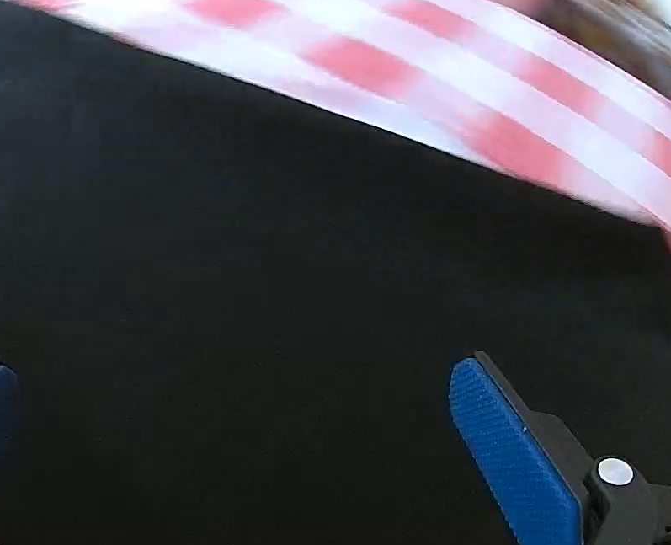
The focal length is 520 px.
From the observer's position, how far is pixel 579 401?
18.0 centimetres

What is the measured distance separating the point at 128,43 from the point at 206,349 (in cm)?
20.0

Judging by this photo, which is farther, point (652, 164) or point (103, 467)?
point (652, 164)

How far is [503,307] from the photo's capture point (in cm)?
20.0

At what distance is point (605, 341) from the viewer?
19.5 cm

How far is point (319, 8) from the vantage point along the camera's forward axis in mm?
342

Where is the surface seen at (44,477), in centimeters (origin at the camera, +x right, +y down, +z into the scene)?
(-8.7, 6.7, 13.5)

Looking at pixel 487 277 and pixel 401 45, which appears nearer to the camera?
pixel 487 277

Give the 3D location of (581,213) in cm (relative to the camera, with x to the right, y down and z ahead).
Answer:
(11.2, -2.3, 21.5)

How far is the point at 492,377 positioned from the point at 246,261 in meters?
0.12

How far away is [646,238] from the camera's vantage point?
0.683ft

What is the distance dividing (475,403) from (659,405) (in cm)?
12.8

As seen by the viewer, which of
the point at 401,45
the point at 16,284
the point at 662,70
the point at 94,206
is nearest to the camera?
the point at 16,284

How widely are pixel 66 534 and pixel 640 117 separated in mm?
426

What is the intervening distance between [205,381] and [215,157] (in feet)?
0.35

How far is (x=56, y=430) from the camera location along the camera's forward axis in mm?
145

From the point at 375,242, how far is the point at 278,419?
8.3cm

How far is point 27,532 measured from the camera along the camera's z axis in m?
0.12

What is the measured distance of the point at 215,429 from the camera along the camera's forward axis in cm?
15.7

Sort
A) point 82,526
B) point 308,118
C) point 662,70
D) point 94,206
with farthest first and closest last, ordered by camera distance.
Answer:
1. point 662,70
2. point 308,118
3. point 94,206
4. point 82,526

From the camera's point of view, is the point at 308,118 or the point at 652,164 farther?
the point at 652,164

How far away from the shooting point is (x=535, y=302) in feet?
0.67

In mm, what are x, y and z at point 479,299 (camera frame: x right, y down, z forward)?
(57, 11, 201)
